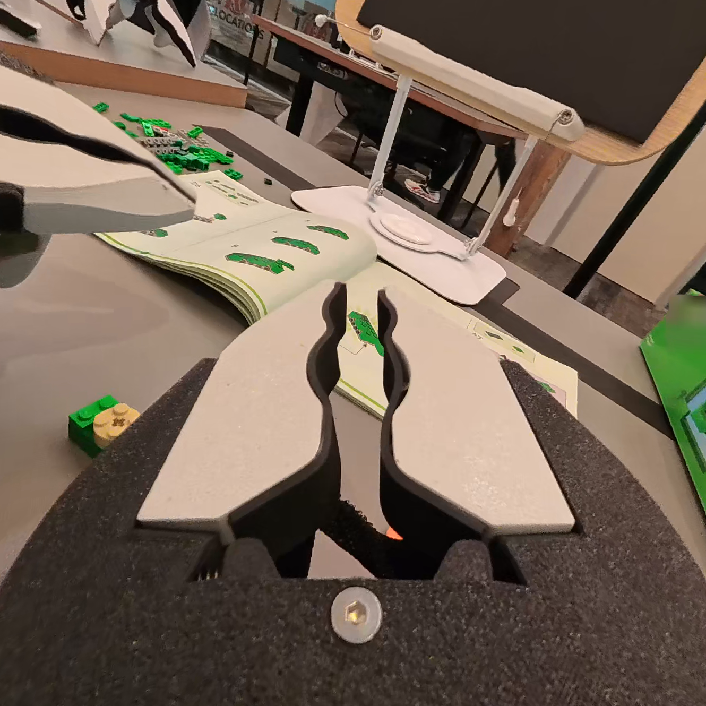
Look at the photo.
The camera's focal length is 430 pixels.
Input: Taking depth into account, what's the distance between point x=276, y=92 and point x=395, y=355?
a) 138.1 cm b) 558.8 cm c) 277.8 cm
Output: b) 558.8 cm
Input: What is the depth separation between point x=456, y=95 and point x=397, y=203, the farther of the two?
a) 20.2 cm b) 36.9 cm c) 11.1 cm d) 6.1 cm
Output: a) 20.2 cm
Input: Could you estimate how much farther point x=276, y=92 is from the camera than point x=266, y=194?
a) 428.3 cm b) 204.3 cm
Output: a) 428.3 cm
